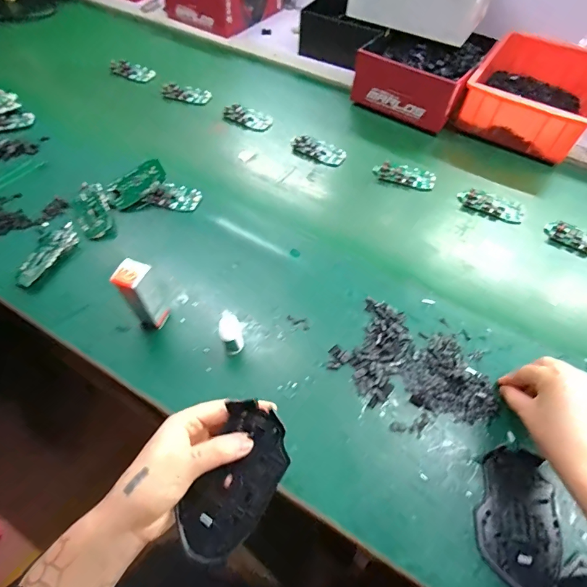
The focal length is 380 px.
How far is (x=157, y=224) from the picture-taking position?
544mm

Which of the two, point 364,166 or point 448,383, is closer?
point 448,383

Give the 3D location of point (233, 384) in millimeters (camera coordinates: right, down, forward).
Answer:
(-68, 102, 435)

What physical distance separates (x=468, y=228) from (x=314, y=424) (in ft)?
1.25

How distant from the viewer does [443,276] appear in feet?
1.71

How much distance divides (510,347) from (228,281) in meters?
0.35

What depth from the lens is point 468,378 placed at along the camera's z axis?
0.43 metres

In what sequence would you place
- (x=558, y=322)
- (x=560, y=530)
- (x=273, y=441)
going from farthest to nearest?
1. (x=558, y=322)
2. (x=560, y=530)
3. (x=273, y=441)

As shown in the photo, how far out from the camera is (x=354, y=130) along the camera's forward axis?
78.5 cm

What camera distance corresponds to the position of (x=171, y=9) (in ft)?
3.07

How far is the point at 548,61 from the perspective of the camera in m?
0.78

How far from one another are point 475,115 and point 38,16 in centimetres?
106.9

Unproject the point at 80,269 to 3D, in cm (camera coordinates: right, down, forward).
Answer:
(-27.8, -3.1, 50.1)

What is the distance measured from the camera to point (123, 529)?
27.8 centimetres

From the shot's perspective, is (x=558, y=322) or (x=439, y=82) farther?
(x=439, y=82)

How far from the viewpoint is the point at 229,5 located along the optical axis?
0.84 m

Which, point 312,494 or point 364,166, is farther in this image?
point 364,166

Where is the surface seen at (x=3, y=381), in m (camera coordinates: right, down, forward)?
(-0.900, 0.273, 1.192)

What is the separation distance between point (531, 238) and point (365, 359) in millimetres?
357

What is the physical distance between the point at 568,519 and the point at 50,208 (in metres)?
0.73

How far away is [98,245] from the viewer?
20.71 inches

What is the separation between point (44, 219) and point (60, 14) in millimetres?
777

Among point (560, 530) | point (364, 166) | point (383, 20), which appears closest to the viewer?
point (560, 530)
